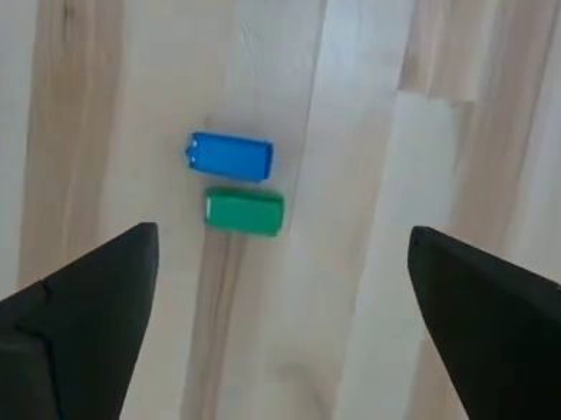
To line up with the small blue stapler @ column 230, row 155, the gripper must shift left.
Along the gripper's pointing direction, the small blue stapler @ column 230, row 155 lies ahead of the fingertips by 4 inches.
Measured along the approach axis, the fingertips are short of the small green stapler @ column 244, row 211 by 4 inches.
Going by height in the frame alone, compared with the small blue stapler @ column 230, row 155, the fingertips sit lower.
